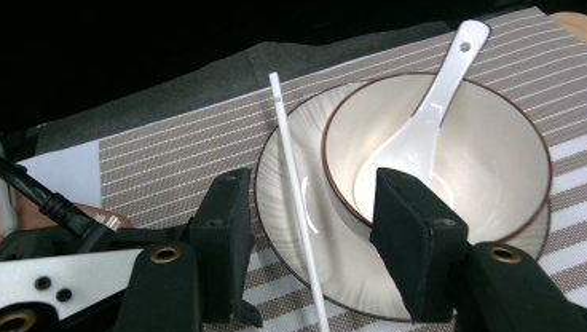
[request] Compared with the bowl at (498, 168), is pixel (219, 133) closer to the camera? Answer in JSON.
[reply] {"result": false}
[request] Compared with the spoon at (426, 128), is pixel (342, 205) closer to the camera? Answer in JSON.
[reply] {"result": true}
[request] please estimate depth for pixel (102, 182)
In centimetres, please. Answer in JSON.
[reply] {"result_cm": 28.3}
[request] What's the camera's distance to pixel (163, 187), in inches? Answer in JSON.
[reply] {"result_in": 10.9}
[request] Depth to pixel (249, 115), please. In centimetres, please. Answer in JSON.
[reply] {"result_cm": 31.2}
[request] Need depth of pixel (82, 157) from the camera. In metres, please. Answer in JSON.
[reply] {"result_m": 0.298}
